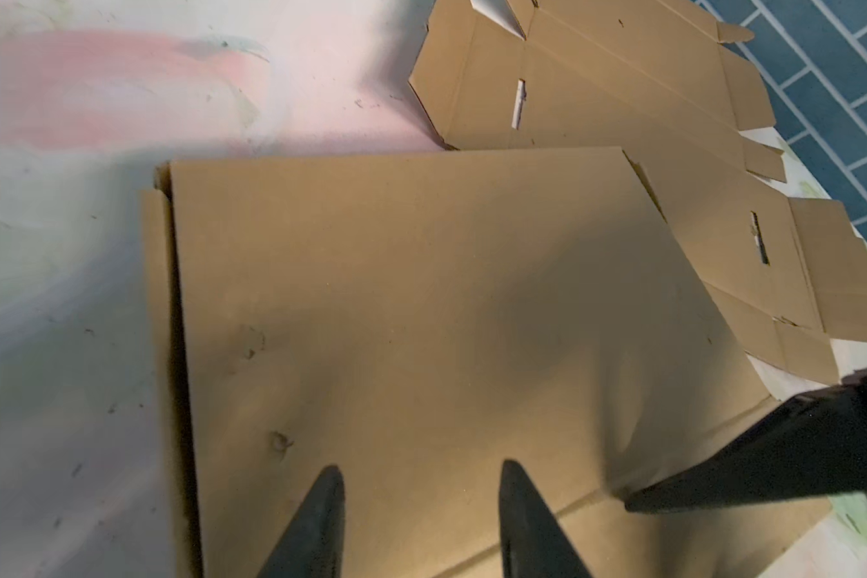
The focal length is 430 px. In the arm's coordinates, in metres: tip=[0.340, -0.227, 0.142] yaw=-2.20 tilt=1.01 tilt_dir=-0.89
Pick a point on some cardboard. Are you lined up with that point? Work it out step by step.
Cardboard: at (415, 319)
Spot straight below the gripper: (302, 483)
Gap right in the image: about 0.026 m
Gap up in the image: about 0.054 m
Image right, in the arm's axes = (cos(yaw), sin(yaw)) = (cos(-2.20), sin(-2.20)) = (-0.589, -0.808)
Image up, in the arm's axes = (-sin(yaw), cos(yaw)) = (0.808, -0.589)
Move = gap right * image right + gap up * image up = 0.026 * (-0.589, -0.808) + 0.054 * (0.808, -0.589) = (0.028, -0.053) m
Target = tip + move = (0.340, -0.227) + (0.028, -0.053) = (0.368, -0.280) m
Distance to move = sqrt(0.028^2 + (-0.053)^2) = 0.060 m
Lined up (within 0.02 m)? 0.060 >= 0.02, so no
